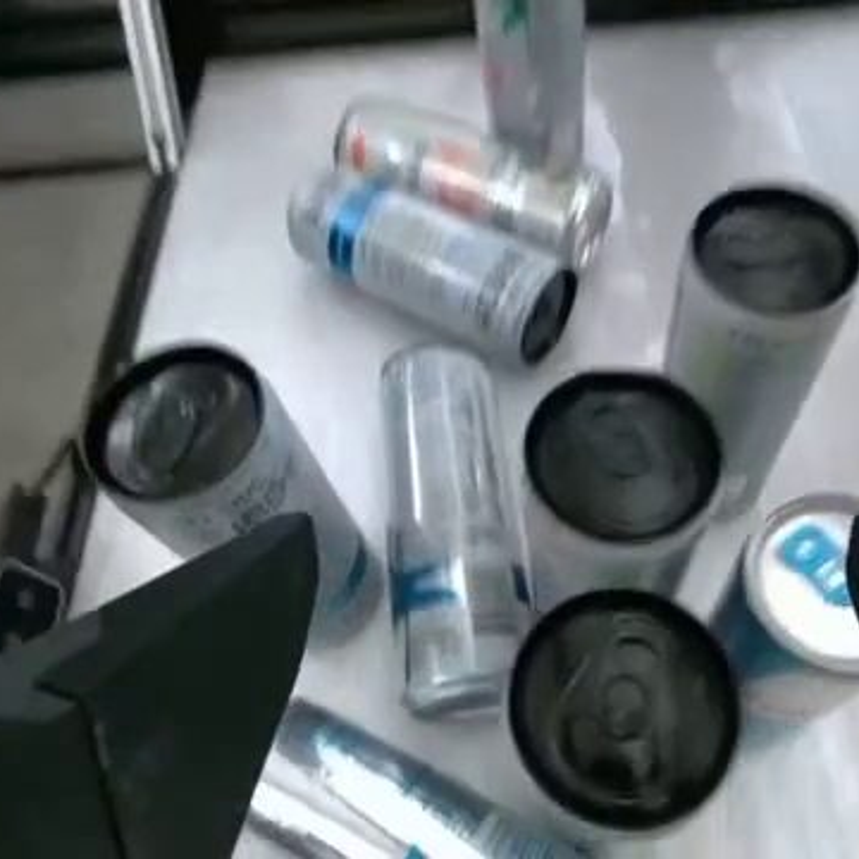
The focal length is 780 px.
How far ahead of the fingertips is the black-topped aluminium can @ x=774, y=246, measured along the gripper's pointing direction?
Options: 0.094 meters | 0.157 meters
0.157 meters
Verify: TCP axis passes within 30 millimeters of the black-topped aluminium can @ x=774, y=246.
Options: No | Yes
No
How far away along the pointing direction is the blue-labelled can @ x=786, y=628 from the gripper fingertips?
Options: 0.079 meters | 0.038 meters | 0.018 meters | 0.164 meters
0.079 meters
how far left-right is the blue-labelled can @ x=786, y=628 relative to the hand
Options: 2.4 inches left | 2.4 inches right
2.4 inches right
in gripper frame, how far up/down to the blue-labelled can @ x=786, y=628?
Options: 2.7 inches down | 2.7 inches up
2.7 inches down
